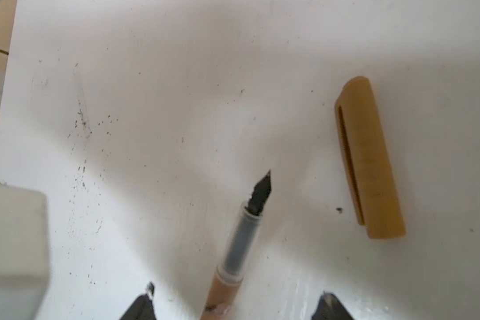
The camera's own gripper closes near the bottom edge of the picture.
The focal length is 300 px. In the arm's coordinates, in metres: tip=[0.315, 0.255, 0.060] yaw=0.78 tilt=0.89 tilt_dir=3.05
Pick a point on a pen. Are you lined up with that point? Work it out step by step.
Pen: at (243, 239)
Going straight down, the gripper lands at: (304, 276)
Offset right in the image ≈ -0.013 m
Offset up in the image ≈ 0.017 m
Image right, in the arm's axes = (cos(yaw), sin(yaw)) = (cos(0.78), sin(0.78)) = (0.711, 0.703)
Image up, in the arm's axes = (-sin(yaw), cos(yaw)) = (-0.703, 0.711)
Move = offset right * image right + offset up * image up = -0.013 * (0.711, 0.703) + 0.017 * (-0.703, 0.711) = (-0.021, 0.003) m
Goal = tip + move = (0.315, 0.255) + (-0.021, 0.003) = (0.294, 0.258) m
Length of the move = sqrt((-0.021)^2 + 0.003^2) = 0.021 m
Lined up (within 0.02 m)? 0.021 >= 0.02, so no
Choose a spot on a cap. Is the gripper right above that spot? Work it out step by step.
Cap: at (369, 159)
Going straight down, the gripper lands at: (304, 276)
Offset right in the image ≈ 0.035 m
Offset up in the image ≈ 0.045 m
Image right, in the arm's axes = (cos(yaw), sin(yaw)) = (cos(0.78), sin(0.78)) = (0.711, 0.703)
Image up, in the arm's axes = (-sin(yaw), cos(yaw)) = (-0.703, 0.711)
Move = offset right * image right + offset up * image up = 0.035 * (0.711, 0.703) + 0.045 * (-0.703, 0.711) = (-0.007, 0.057) m
Goal = tip + move = (0.315, 0.255) + (-0.007, 0.057) = (0.308, 0.312) m
Length of the move = sqrt((-0.007)^2 + 0.057^2) = 0.057 m
Lined up (within 0.02 m)? 0.057 >= 0.02, so no
